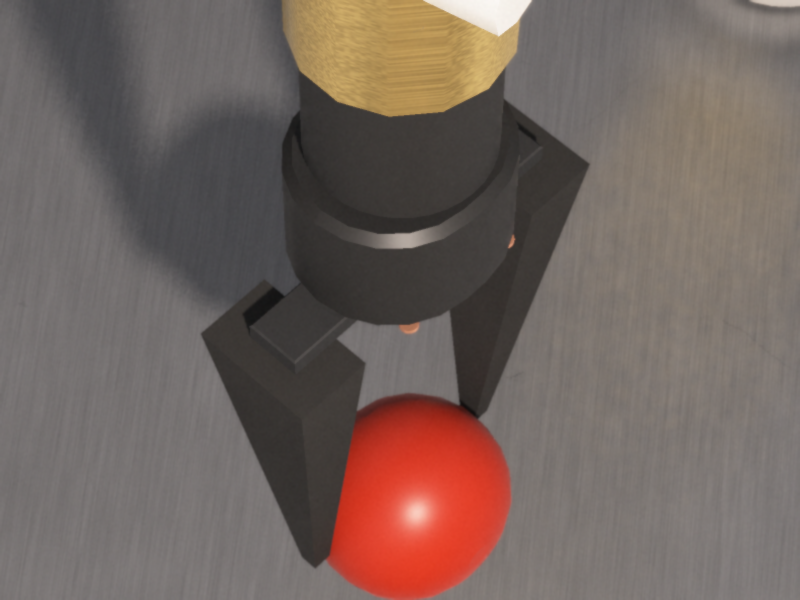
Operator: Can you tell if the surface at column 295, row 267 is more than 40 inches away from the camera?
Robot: No
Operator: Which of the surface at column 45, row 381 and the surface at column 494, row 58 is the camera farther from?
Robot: The surface at column 45, row 381
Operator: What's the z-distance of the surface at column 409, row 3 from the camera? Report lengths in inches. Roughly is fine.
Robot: 21 inches
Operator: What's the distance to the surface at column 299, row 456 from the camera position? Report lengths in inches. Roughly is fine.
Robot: 26 inches
